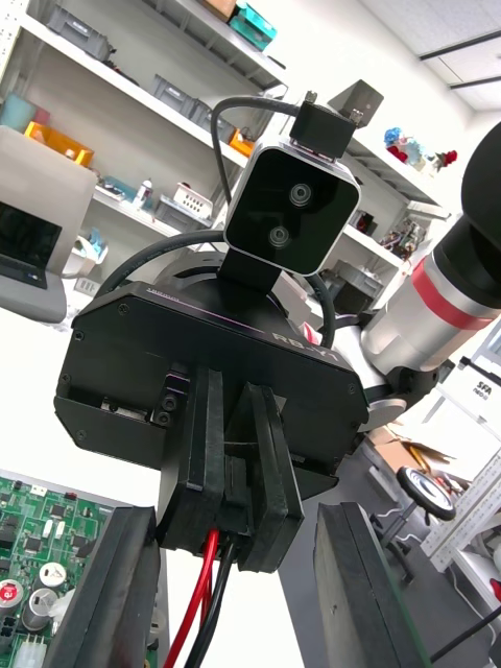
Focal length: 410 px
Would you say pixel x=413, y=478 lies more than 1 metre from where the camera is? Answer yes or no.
Yes.
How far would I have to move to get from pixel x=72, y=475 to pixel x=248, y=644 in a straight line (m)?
0.31
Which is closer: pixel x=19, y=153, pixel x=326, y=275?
pixel x=19, y=153
